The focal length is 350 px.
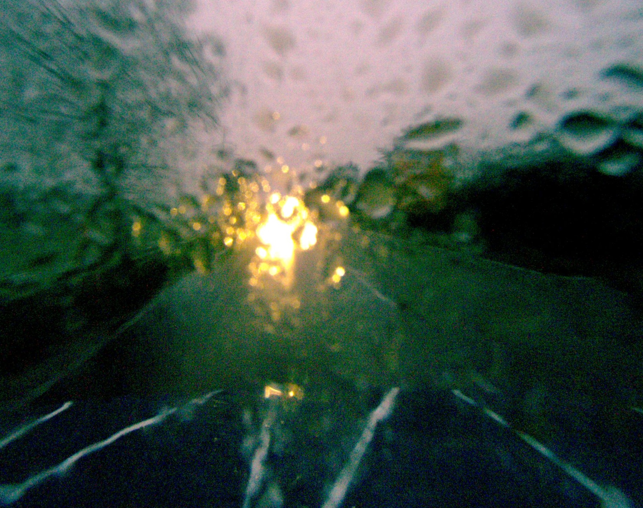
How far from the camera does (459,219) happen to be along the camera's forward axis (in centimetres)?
2564

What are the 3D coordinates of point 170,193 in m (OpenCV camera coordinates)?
(-7.59, -2.99, 16.47)

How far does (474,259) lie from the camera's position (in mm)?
11207

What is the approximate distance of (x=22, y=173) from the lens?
646 centimetres

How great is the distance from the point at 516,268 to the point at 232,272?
715 cm

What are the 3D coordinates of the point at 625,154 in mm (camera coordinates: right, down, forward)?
(9440, -3211, 12034)

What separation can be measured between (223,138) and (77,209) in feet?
21.6

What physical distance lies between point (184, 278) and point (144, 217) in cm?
567

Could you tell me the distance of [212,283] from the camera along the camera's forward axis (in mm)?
7931

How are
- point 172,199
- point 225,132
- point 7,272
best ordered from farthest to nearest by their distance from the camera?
1. point 7,272
2. point 172,199
3. point 225,132

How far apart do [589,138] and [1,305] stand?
2335cm

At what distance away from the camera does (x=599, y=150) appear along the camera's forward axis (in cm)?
1451

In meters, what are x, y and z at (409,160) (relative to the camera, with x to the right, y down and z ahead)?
(5.39, -5.98, 22.38)

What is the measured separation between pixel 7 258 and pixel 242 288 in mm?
28918

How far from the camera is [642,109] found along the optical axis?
11.6 meters

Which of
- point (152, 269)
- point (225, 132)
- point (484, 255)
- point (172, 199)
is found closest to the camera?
point (152, 269)

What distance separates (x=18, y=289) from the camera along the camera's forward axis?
533 inches

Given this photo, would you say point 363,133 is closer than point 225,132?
No

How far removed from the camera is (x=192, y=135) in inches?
598

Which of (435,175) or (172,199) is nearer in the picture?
(172,199)

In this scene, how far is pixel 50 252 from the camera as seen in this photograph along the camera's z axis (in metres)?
28.5

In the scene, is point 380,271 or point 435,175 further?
point 435,175

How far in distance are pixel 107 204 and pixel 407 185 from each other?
56.8ft
